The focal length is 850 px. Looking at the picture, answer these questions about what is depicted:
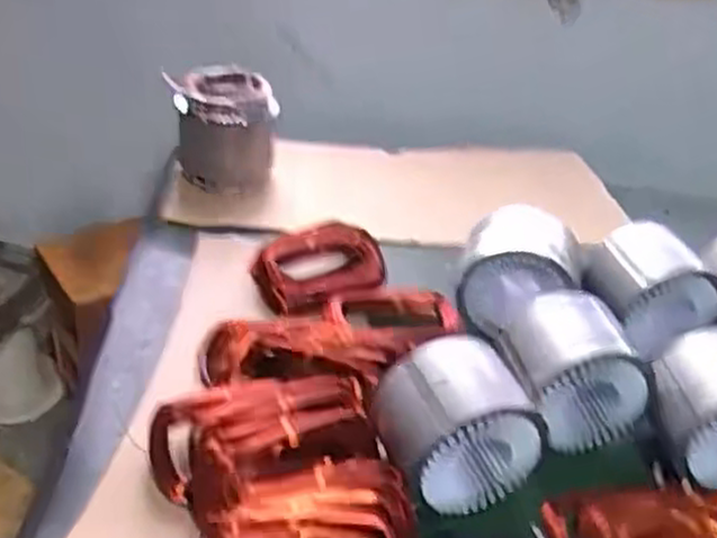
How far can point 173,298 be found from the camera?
1.100m

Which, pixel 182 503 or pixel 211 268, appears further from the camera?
pixel 211 268

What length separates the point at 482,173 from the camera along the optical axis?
4.703 ft

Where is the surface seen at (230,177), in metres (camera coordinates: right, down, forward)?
(-0.204, -0.146, 1.340)

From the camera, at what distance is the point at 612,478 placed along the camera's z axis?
0.998 meters

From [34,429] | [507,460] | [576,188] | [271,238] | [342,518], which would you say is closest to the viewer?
[342,518]

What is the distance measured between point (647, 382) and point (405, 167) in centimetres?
63.8

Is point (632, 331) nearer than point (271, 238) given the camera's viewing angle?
Yes

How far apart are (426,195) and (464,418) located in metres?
0.653

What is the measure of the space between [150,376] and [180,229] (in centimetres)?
33.3

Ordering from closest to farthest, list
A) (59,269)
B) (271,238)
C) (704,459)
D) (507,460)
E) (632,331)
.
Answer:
(507,460) < (704,459) < (632,331) < (271,238) < (59,269)

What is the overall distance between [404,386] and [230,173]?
592mm

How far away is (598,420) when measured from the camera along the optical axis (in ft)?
3.206

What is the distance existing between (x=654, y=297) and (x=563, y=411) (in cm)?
24.5

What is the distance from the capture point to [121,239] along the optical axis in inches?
63.56

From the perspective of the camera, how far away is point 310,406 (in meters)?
0.884

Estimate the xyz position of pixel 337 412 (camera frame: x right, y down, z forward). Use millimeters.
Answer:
(-22, 146, 866)

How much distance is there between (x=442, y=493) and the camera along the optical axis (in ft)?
2.810

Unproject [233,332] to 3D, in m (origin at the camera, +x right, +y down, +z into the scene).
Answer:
(-0.154, 0.078, 1.043)

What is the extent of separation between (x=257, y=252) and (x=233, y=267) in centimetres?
4.0

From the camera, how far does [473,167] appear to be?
4.796ft

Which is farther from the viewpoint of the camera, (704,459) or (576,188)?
(576,188)

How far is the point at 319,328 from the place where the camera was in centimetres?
105.9
